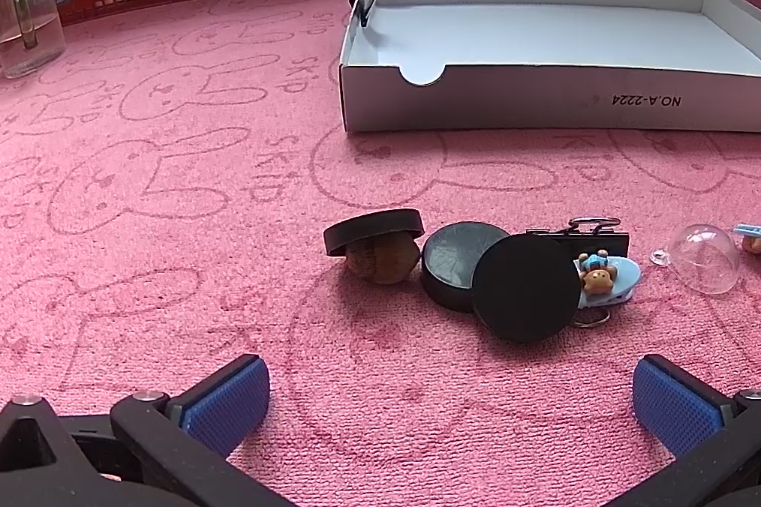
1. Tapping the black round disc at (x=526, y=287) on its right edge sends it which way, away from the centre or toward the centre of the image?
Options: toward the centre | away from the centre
toward the centre
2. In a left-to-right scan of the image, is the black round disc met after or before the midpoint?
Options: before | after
after
